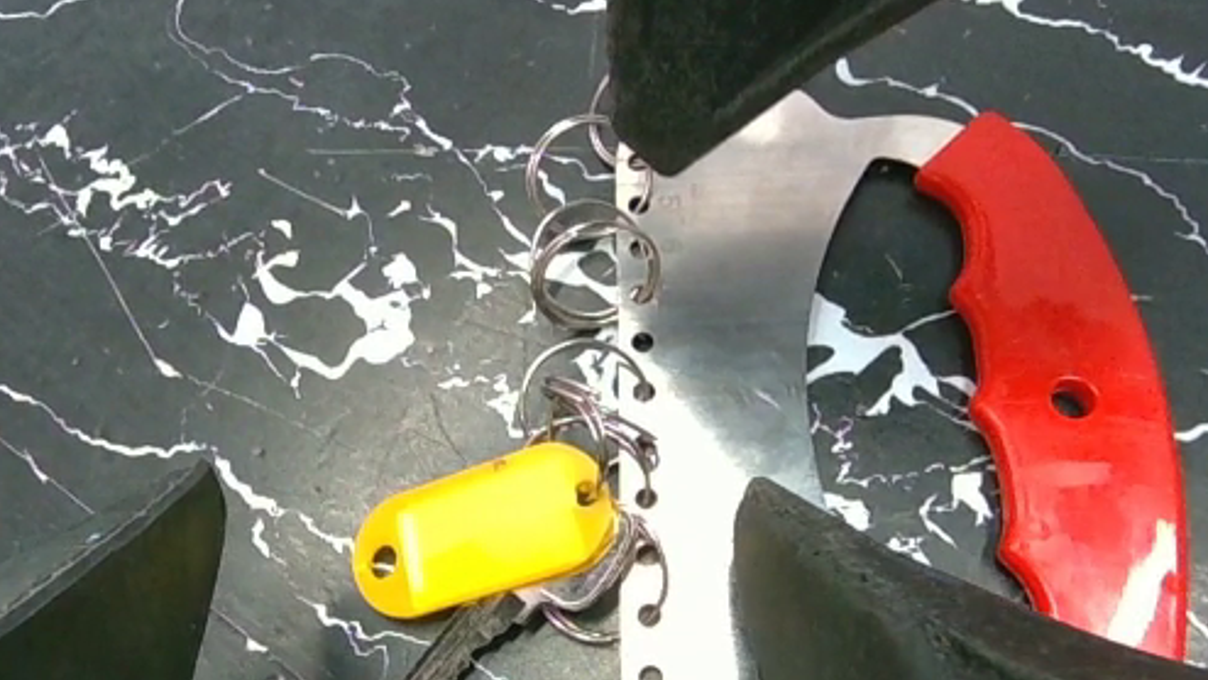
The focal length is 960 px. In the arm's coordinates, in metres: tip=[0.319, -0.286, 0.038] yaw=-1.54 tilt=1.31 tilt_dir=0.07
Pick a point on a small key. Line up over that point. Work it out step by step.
Small key: pixel (482, 622)
Spot straight below the gripper: (485, 527)
Gap right in the picture ≈ -0.002 m
Gap up in the picture ≈ -0.013 m
Picture right, in the arm's axes = (cos(yaw), sin(yaw)) = (cos(-1.54), sin(-1.54)) = (0.031, -1.000)
Picture up, in the arm's axes = (-sin(yaw), cos(yaw)) = (1.000, 0.031)
Move = gap right * picture right + gap up * picture up = -0.002 * (0.031, -1.000) + (-0.013) * (1.000, 0.031) = (-0.013, 0.002) m
Target = tip + move = (0.319, -0.286) + (-0.013, 0.002) = (0.306, -0.284) m
Distance to move = sqrt((-0.013)^2 + 0.002^2) = 0.013 m
Lined up before the move (within 0.02 m)? 0.013 < 0.02, so yes
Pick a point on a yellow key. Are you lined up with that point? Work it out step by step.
Yellow key: pixel (514, 522)
Spot straight below the gripper: (485, 527)
Gap right in the picture ≈ 0.005 m
Gap up in the picture ≈ 0.001 m
Picture right, in the arm's axes = (cos(yaw), sin(yaw)) = (cos(-1.54), sin(-1.54)) = (0.031, -1.000)
Picture up, in the arm's axes = (-sin(yaw), cos(yaw)) = (1.000, 0.031)
Move = gap right * picture right + gap up * picture up = 0.005 * (0.031, -1.000) + 0.001 * (1.000, 0.031) = (0.001, -0.005) m
Target = tip + move = (0.319, -0.286) + (0.001, -0.005) = (0.320, -0.291) m
Distance to move = sqrt(0.001^2 + (-0.005)^2) = 0.005 m
Lined up (within 0.02 m)? 0.005 < 0.02, so yes
